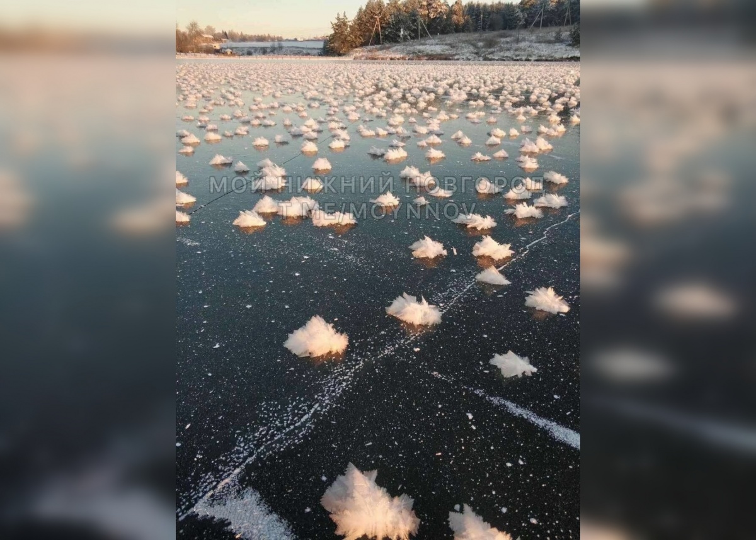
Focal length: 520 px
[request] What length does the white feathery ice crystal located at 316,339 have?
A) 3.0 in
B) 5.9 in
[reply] A
